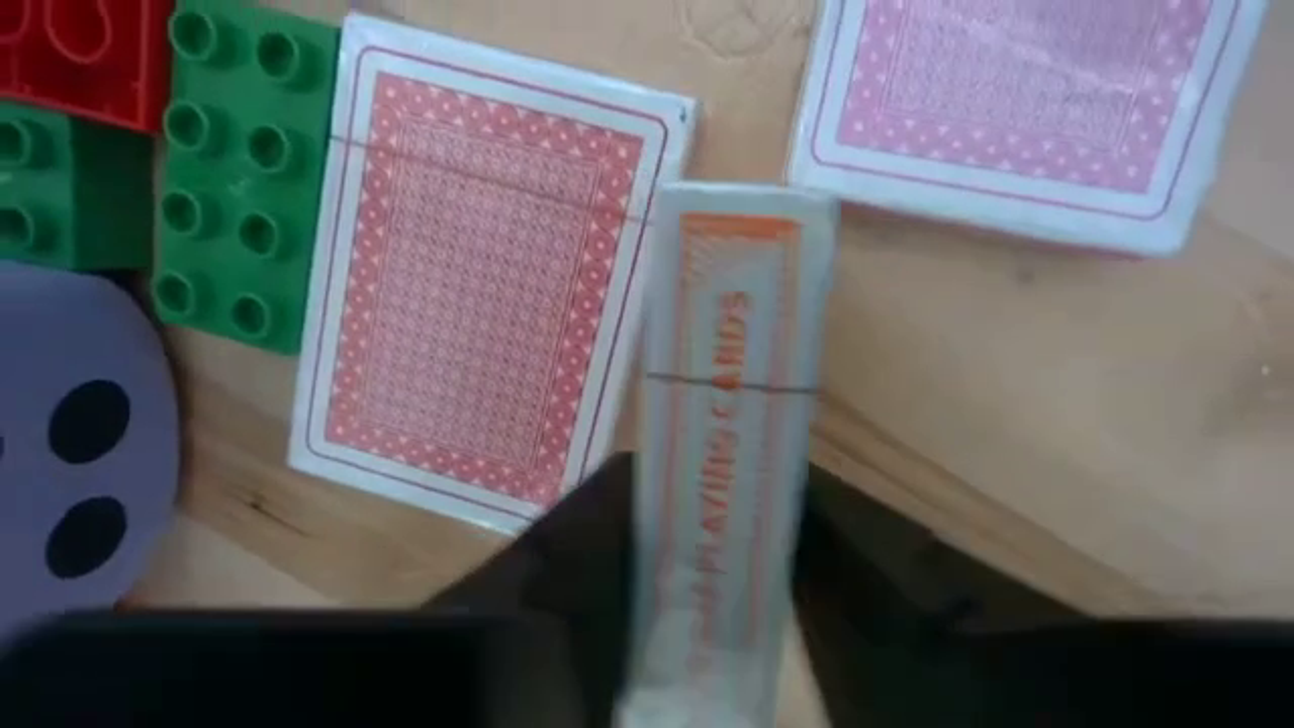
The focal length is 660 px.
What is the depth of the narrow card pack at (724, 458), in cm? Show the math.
Physical size ≈ 2.0 cm
Opposite edges: (637, 451), (804, 466)
Size in the image = sqrt((804 - 637)^2 + (466 - 451)^2) = 168 px
Depth = focal length * physical size / size in the image = 660 * 2.0 / 168 = 7.9 cm
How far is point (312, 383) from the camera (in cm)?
13.4
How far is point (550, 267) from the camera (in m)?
0.123
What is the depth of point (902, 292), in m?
0.132
